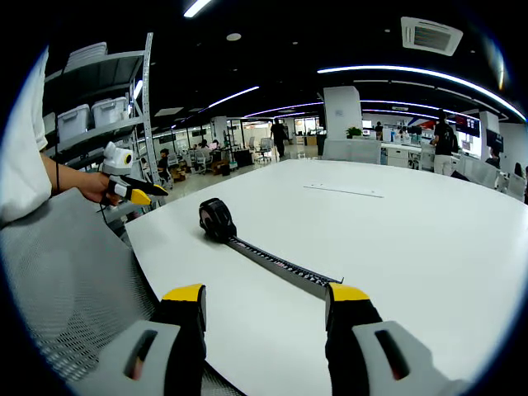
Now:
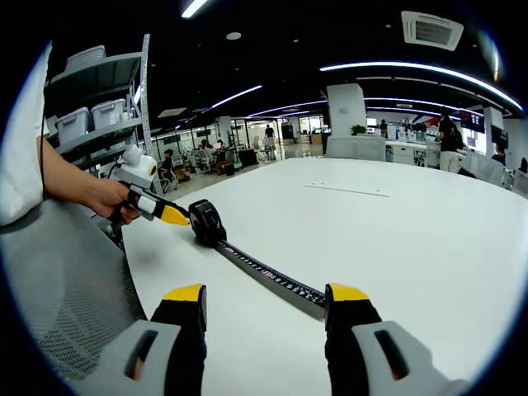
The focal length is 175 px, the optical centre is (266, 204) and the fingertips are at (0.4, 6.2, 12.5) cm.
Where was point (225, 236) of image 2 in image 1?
[235, 232]
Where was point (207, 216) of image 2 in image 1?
[220, 213]
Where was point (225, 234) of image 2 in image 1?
[235, 231]
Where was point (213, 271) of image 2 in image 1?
[226, 264]
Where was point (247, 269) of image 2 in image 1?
[260, 261]
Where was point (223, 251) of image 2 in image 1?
[234, 246]
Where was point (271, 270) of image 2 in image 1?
[282, 261]
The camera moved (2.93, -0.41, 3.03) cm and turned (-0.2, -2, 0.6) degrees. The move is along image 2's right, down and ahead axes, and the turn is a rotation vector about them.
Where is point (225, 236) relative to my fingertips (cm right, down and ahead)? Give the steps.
Same point in image 1: (235, 232)
Lens distortion: small
Without the rotation = (235, 232) rotated by (0.2, 2, -0.6) degrees = (242, 232)
Disparity in x = 242 - 225 = 17 px
Pixels from centre = 242 - 266 = -24 px
Depth = (focal length · move right - pixels from centre · move ahead) / disparity = (175 · 2.93 - (-24) · 3.03) / 17 = (512.75 - (-72.72)) / 17 = 585.47 / 17 = 34.4 cm
Right of the camera ≈ -8.4 cm
Down from the camera ≈ 6.5 cm
From the fingertips = (right, down, depth) - fingertips = (-8.4, 6.5, 34.4) - (0.4, 6.2, 12.5) = (-8.8, 0.3, 21.9) cm
Between the fingers? no
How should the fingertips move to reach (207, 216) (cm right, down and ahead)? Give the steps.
Same point in image 1: (220, 213)
Lens distortion: small
Without the rotation = (220, 213) rotated by (0.2, 2, -0.6) degrees = (227, 213)
Disparity in x = 227 - 207 = 20 px
Pixels from centre = 227 - 266 = -39 px
Depth = (focal length · move right - pixels from centre · move ahead) / disparity = (175 · 2.93 - (-39) · 3.03) / 20 = (512.75 - (-118.17)) / 20 = 630.92 / 20 = 31.5 cm
Right of the camera ≈ -11.2 cm
Down from the camera ≈ 2.3 cm
From the fingertips = (right, down, depth) - fingertips = (-11.2, 2.3, 31.5) - (0.4, 6.2, 12.5) = (-11.6, -3.9, 19.0) cm
Between the fingers? no
